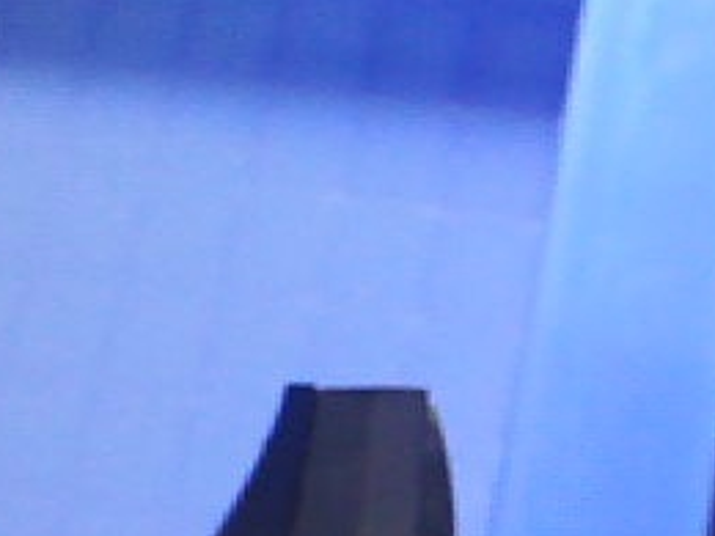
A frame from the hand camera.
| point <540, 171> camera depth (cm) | 26.9 |
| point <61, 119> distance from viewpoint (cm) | 28.8 |
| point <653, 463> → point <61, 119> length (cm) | 21.1 |
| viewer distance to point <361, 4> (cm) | 28.3 |
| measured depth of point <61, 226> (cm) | 28.5 |
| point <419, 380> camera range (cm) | 25.3 |
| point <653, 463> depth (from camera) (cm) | 9.8 |
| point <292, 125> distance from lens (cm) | 27.6 |
